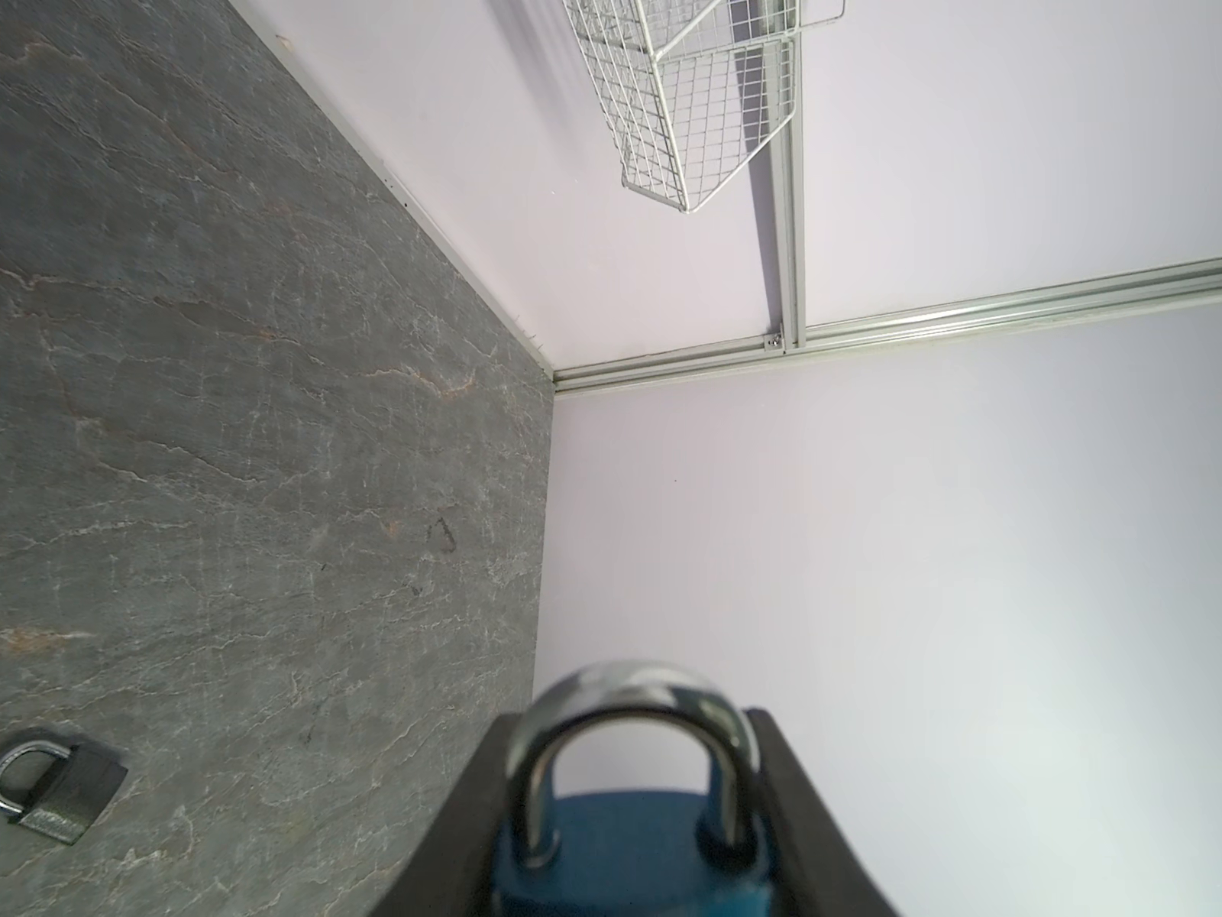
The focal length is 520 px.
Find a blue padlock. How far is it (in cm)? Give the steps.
Position in the image: (654, 851)
Opposite edges: (507, 789), (755, 789)
Size in the image = 755 - 507 = 248 px
Real size ≈ 3.5 cm
Distance = focal length · real size / size in the image = 520 · 3.5 / 248 = 7.3 cm
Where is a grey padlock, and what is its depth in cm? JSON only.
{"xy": [74, 791], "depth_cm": 24.7}
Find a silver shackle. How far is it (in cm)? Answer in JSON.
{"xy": [660, 692], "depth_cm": 6.8}
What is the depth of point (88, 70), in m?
0.289
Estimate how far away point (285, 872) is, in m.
0.351
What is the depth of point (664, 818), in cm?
7.7
